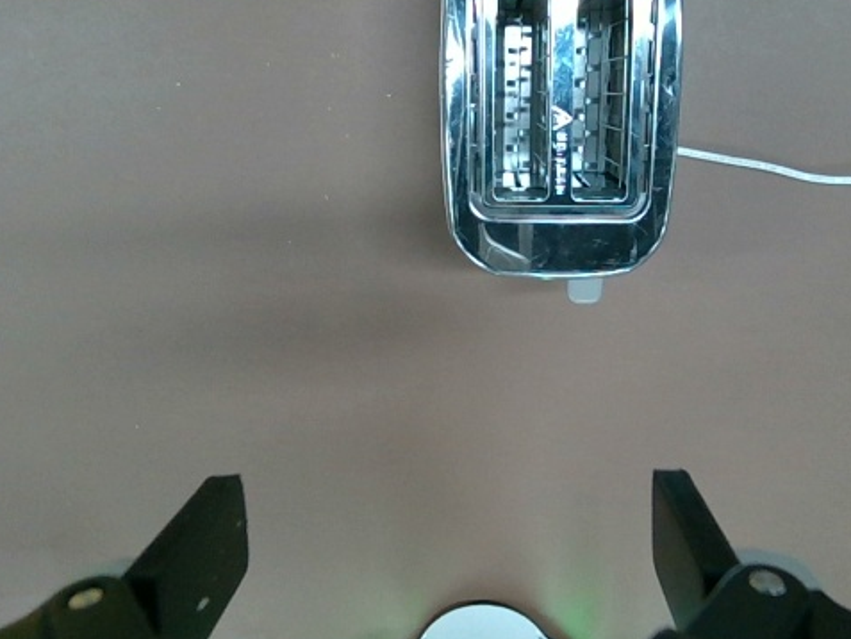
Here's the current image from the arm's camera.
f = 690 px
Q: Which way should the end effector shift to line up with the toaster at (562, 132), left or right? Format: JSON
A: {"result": "right"}
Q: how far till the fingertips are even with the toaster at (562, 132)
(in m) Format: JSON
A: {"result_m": 0.296}
